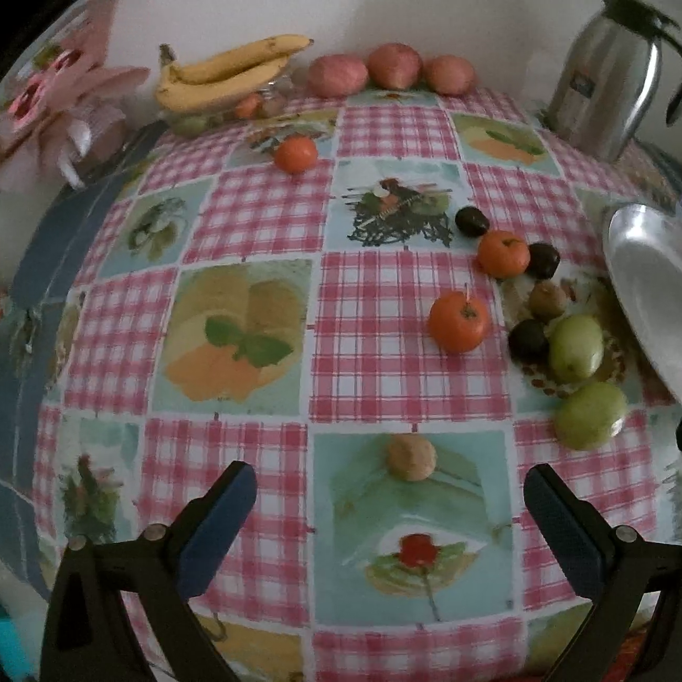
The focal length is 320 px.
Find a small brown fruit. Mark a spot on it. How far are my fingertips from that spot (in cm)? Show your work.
Where the fingertips would meet: at (386, 453), depth ≈ 13.1 cm
Small brown fruit: at (411, 458), depth ≈ 16.0 cm
Forward = object depth - fingertip depth = 16.0 - 13.1 = 2.9 cm
Right of the fingertips ≈ 1.3 cm
Down from the fingertips ≈ 1.1 cm
Straight-line distance = √(forward² + right² + down²) = √(2.9² + 1.3² + 1.1²) = 3.4 cm
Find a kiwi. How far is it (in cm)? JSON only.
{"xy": [546, 300], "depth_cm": 19.1}
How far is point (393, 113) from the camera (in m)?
0.289
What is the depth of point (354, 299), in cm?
20.8
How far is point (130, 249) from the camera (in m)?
0.223
